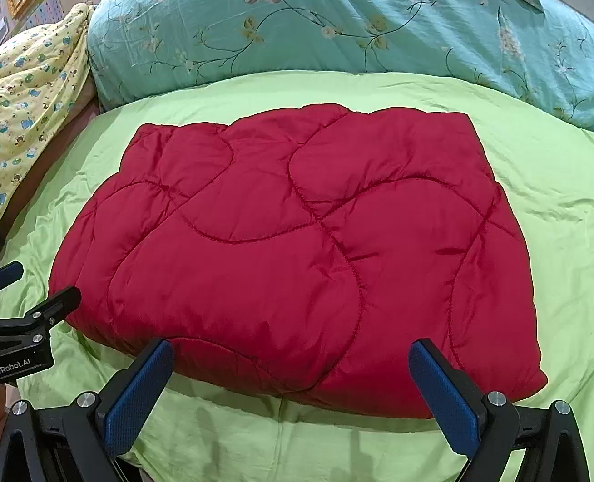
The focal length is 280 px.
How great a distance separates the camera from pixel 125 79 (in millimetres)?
561

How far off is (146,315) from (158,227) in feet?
0.260

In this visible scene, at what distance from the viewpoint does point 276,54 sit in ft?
1.620

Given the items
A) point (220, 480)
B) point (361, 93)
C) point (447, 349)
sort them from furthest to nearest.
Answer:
1. point (361, 93)
2. point (220, 480)
3. point (447, 349)

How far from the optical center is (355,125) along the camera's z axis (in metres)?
0.259

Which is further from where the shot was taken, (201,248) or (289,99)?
(289,99)

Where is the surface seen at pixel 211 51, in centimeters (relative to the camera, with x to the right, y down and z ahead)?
(-18.3, -42.4, 49.8)

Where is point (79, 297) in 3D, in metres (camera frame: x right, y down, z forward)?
(-0.155, 0.038, 0.153)

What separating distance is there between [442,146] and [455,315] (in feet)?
0.516

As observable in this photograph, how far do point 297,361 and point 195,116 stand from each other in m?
0.506

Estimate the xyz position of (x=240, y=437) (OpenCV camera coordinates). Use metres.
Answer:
(-0.048, 0.169, 0.195)

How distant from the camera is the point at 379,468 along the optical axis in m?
0.149

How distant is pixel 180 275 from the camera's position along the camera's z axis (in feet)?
0.616

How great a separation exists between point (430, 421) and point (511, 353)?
0.080 m

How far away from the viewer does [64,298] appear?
0.453 ft

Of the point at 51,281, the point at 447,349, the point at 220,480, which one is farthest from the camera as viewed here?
the point at 51,281

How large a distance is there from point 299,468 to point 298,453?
13mm

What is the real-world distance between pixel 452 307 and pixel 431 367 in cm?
8.9

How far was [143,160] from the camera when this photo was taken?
0.287m

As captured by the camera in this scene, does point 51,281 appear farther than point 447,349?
Yes

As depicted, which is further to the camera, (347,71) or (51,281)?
(347,71)

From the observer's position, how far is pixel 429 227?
186 millimetres

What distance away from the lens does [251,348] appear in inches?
6.30
